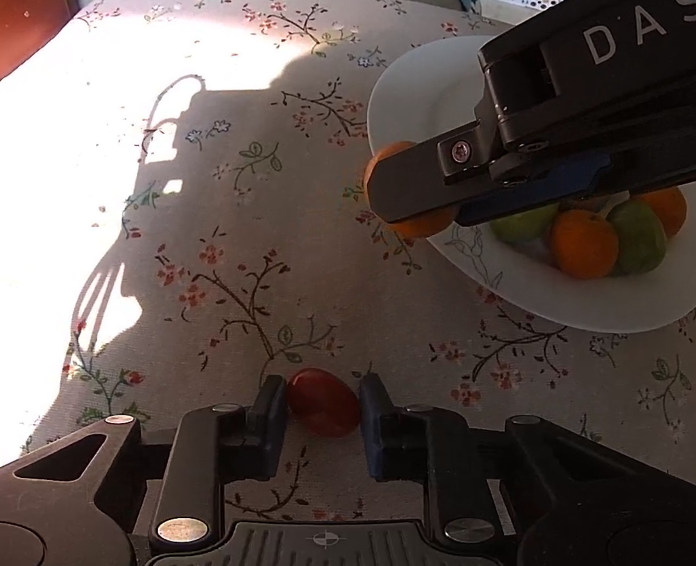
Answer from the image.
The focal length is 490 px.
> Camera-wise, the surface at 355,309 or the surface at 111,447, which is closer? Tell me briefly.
Going with the surface at 111,447.
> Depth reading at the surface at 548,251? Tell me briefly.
201mm, roughly.
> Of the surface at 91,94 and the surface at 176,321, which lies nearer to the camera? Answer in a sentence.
Pretty sure it's the surface at 176,321.
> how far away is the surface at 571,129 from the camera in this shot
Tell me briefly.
72mm or so.
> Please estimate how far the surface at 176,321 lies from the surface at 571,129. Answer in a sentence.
I'd say 158mm.
